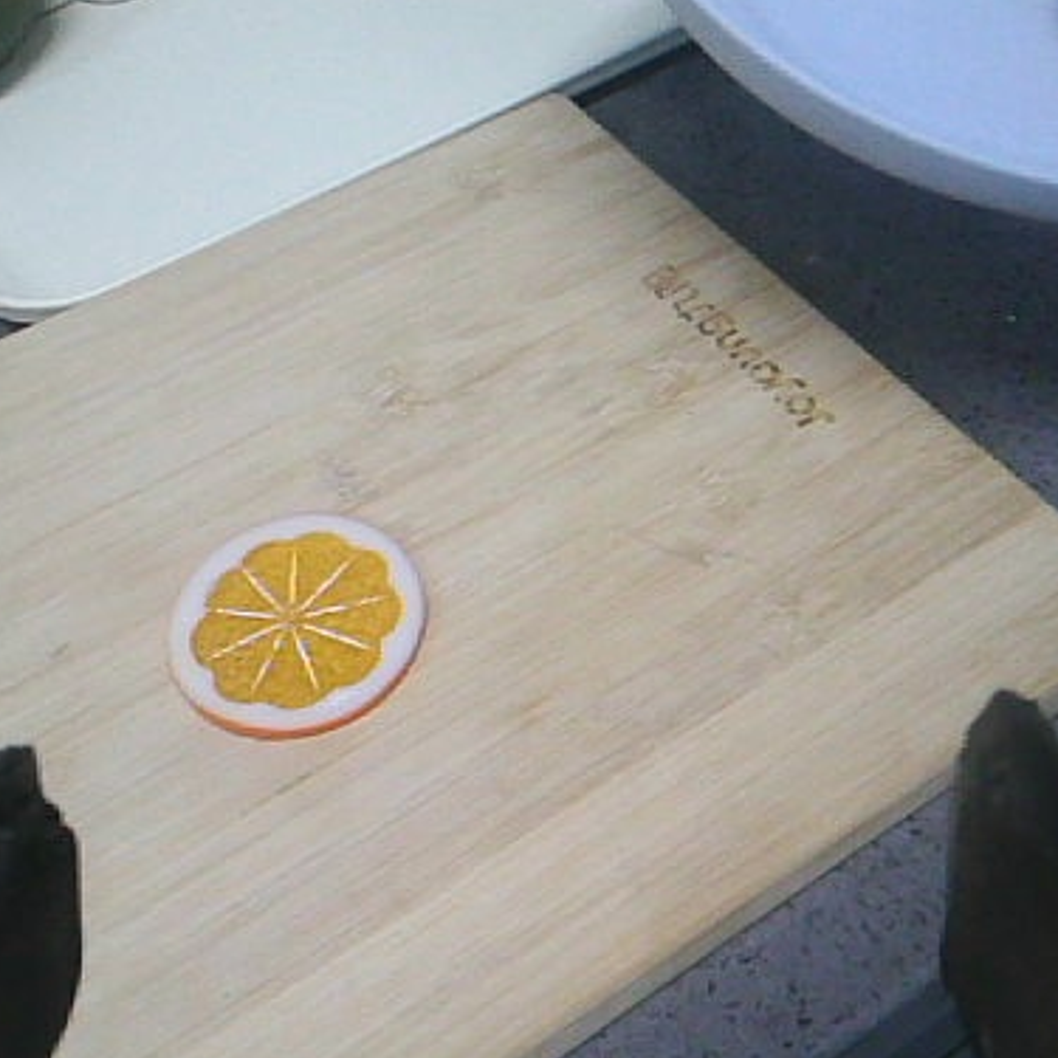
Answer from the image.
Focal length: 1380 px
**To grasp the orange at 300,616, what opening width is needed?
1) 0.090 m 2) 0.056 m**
2) 0.056 m

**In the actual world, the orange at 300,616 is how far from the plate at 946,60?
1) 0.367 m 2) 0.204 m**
2) 0.204 m

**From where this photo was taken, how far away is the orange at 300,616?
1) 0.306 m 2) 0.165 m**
1) 0.306 m

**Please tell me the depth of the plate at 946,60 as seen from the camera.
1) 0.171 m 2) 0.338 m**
2) 0.338 m

